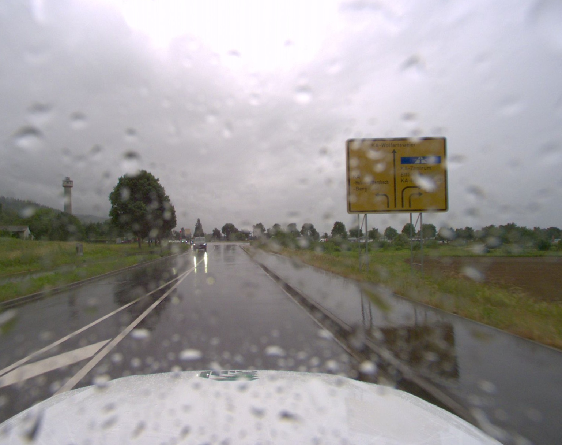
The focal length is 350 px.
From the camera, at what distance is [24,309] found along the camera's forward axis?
9324 millimetres

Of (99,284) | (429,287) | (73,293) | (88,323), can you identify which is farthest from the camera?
(99,284)

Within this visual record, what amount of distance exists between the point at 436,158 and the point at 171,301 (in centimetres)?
1078

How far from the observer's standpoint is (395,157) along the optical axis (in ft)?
45.3

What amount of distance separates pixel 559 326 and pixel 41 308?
1269 cm

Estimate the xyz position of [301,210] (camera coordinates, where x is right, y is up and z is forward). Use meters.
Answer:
(0.67, 0.46, 13.88)

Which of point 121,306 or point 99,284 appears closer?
point 121,306

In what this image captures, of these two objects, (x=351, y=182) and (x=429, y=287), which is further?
(x=351, y=182)

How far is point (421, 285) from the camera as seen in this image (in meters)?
9.25

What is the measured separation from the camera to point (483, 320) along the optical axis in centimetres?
595

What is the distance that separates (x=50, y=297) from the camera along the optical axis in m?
10.7

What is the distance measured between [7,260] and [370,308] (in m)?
19.1

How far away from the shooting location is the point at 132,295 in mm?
9118

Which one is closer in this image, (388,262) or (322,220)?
(322,220)

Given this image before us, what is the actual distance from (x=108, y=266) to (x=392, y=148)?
48.0 ft

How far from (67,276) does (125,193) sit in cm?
3658

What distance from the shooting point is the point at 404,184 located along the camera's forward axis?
45.2 feet

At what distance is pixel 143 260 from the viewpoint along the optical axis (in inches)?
915

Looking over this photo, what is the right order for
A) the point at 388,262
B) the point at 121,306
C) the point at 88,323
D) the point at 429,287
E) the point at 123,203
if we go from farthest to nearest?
the point at 388,262
the point at 123,203
the point at 429,287
the point at 121,306
the point at 88,323

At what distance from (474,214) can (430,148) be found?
2.72 meters

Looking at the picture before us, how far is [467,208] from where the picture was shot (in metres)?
13.6

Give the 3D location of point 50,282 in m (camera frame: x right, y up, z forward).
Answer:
(-8.32, -2.13, 11.51)

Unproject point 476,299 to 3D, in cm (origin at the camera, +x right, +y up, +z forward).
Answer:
(366, -148, 750)
